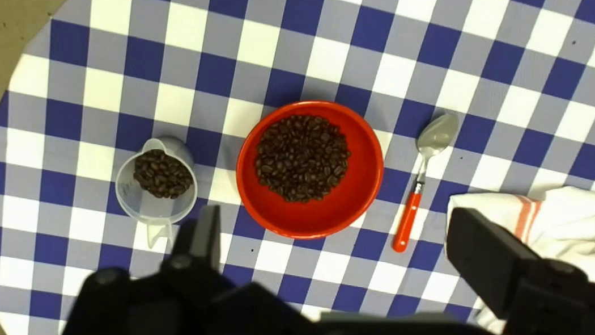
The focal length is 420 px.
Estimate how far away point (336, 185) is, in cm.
50.3
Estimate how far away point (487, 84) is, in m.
0.489
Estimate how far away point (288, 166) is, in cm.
49.1
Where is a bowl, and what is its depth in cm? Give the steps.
Location: (304, 223)
Edge pixels: (235, 176), (383, 163)
Size in the image = √((383 − 235)² + (176 − 163)²) = 149 px
Actual size ≈ 16.1 cm
Distance from the camera = focal length × actual size ÷ size in the image = 420 × 16.1 ÷ 149 = 45.4 cm
